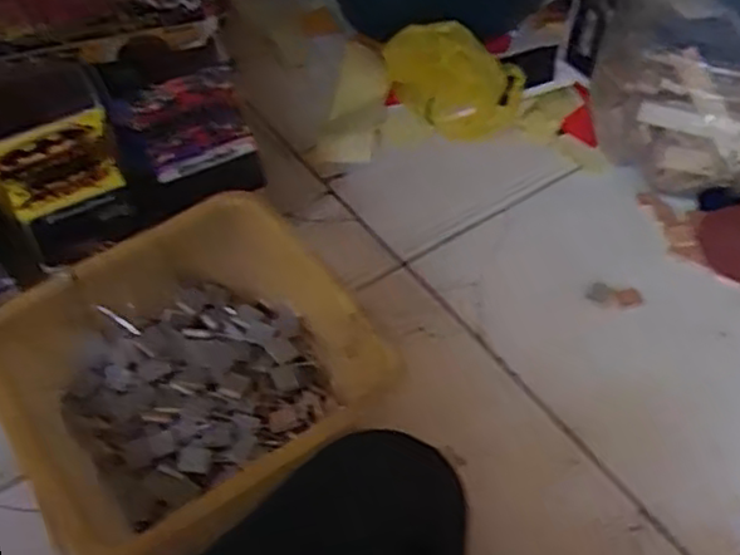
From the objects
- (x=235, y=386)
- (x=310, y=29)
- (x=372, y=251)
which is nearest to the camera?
(x=235, y=386)

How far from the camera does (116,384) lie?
2.348ft

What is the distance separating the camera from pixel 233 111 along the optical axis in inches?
31.84

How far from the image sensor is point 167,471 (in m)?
0.68

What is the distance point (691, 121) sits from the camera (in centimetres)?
78.7

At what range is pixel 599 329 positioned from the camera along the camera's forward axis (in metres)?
0.78

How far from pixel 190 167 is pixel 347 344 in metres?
0.26

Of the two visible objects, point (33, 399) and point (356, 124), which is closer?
point (33, 399)

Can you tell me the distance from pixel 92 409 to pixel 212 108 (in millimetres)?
301

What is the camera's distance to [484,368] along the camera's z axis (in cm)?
75.7

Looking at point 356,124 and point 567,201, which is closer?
point 567,201

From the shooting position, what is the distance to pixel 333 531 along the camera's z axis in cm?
55.1

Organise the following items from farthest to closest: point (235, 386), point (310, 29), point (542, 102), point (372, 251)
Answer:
1. point (310, 29)
2. point (542, 102)
3. point (372, 251)
4. point (235, 386)

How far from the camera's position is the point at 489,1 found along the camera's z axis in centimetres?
102.6

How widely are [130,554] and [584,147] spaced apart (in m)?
0.64

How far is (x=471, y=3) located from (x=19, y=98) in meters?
0.53

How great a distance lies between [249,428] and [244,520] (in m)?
0.14

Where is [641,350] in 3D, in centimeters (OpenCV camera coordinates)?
(24.7, 6.7, 76.6)

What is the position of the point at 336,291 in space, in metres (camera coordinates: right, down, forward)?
(-0.032, 0.014, 0.785)

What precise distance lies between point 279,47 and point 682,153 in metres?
0.59

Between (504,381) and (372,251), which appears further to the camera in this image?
(372,251)

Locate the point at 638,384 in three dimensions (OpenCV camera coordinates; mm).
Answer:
(237, 95, 742)

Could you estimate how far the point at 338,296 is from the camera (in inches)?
31.00
